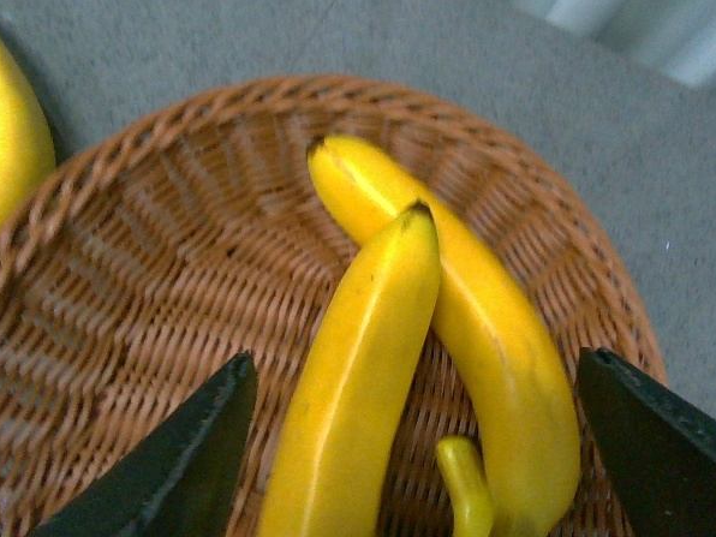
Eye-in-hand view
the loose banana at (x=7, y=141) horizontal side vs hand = left
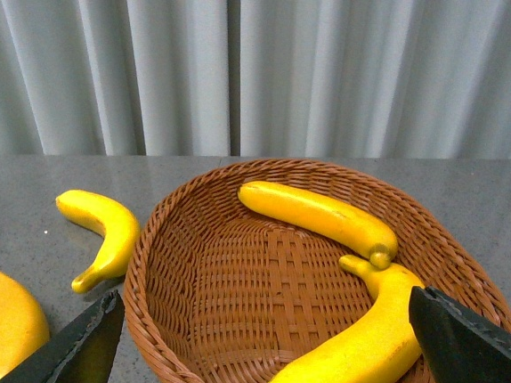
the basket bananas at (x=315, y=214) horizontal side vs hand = right
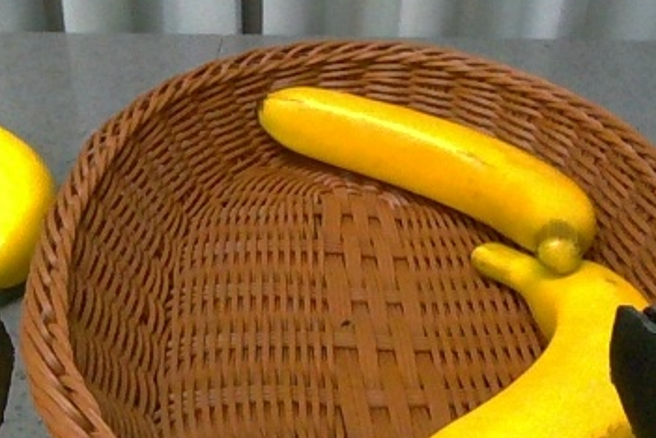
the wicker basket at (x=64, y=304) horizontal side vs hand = left
